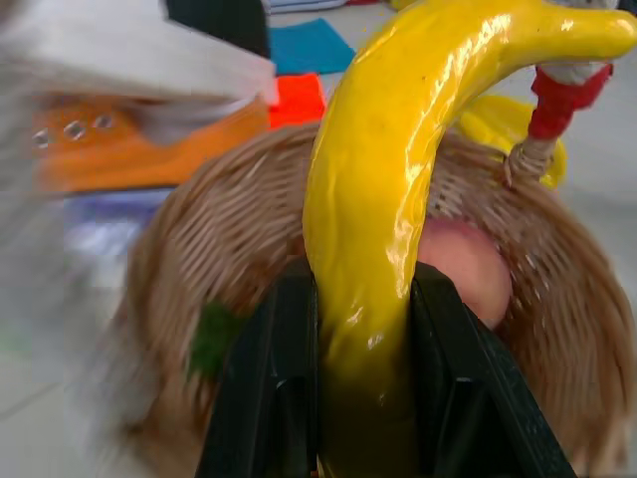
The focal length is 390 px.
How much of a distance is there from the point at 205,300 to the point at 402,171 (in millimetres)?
151

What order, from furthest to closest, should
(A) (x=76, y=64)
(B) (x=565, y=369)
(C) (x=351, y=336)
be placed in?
(A) (x=76, y=64) → (B) (x=565, y=369) → (C) (x=351, y=336)

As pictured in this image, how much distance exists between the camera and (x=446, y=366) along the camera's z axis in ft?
0.20

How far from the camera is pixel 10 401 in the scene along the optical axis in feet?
0.72

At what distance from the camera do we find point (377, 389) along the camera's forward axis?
0.07 meters

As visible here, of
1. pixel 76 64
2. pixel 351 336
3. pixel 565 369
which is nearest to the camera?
pixel 351 336

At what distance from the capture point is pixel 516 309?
202 millimetres

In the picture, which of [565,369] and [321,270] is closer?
[321,270]

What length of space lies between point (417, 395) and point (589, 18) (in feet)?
0.32

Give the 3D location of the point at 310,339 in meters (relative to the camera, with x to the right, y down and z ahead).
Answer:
(-0.002, 0.016, 0.063)

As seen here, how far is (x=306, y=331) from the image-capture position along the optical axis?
0.208ft

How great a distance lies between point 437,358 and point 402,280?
17 mm

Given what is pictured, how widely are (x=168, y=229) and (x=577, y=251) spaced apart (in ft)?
0.62

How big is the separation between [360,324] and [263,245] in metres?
0.16

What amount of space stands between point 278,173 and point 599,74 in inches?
6.18

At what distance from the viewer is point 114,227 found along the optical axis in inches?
11.27

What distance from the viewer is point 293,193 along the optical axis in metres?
0.24

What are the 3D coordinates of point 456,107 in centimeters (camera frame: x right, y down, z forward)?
(2.9, -2.9, 8.4)

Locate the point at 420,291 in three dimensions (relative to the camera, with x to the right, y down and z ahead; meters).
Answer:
(0.019, 0.010, 0.075)

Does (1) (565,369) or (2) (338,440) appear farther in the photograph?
(1) (565,369)

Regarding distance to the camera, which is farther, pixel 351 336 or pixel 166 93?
pixel 166 93

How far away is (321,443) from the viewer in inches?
2.89

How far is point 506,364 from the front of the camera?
0.206 ft
